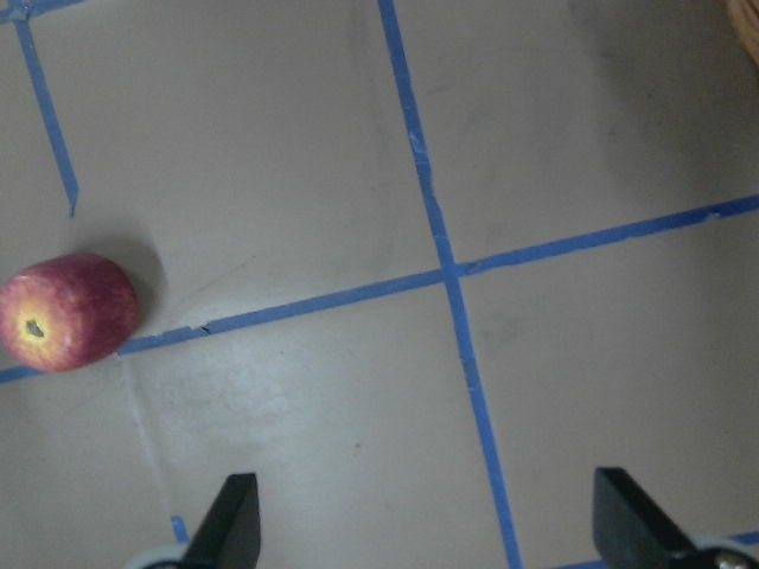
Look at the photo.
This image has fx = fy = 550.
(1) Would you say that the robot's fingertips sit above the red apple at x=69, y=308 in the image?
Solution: No
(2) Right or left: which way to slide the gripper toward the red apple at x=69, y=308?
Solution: Left
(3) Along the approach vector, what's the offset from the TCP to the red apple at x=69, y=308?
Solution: Around 176 mm
